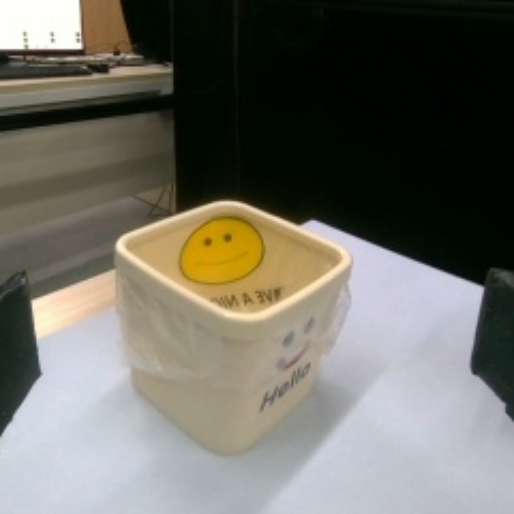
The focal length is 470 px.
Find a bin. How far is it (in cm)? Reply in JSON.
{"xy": [234, 322], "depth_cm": 30.3}
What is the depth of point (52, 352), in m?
0.477
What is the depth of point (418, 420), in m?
0.427
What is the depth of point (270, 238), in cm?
45.4
